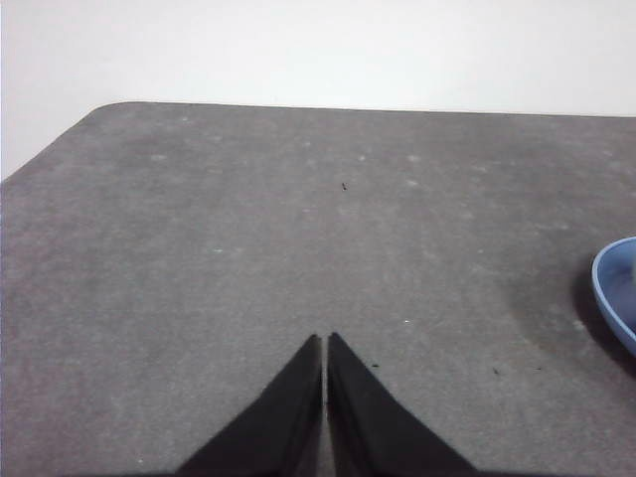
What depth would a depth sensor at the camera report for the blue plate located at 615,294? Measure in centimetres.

approximately 32.7 cm

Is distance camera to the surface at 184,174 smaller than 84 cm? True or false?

true

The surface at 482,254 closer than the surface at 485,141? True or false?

true

